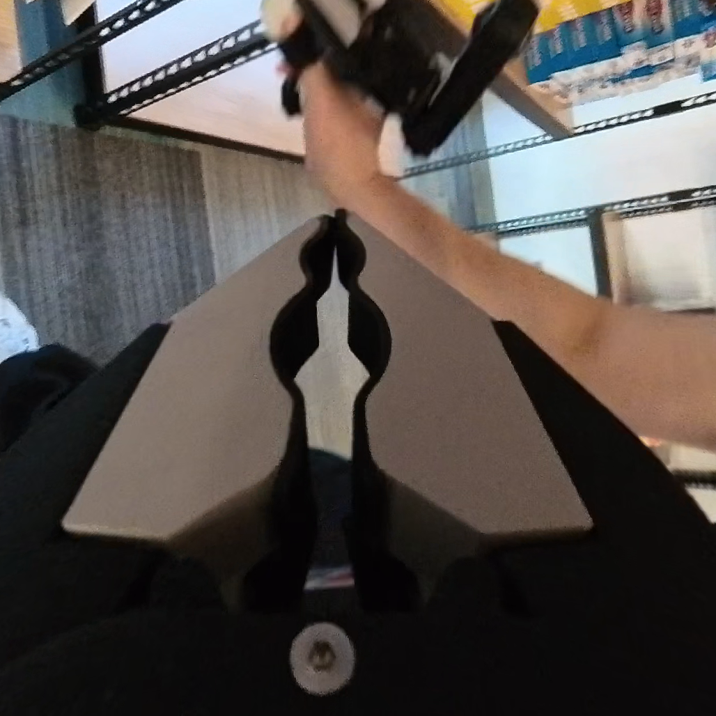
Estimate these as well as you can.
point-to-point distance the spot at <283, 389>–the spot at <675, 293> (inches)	110.7
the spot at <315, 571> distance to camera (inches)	13.9
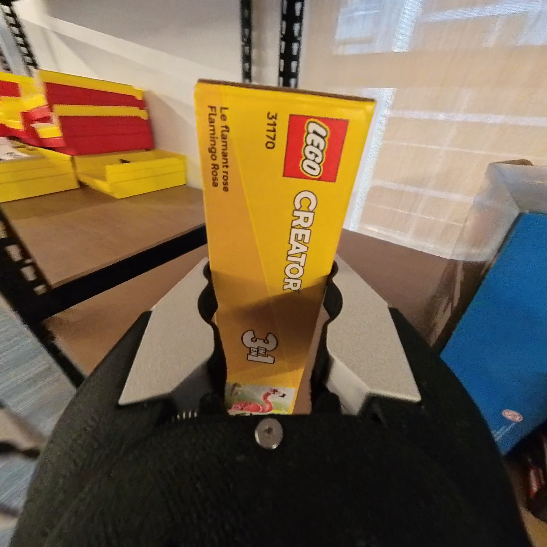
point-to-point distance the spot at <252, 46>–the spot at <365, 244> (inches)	22.1
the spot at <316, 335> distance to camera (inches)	12.9
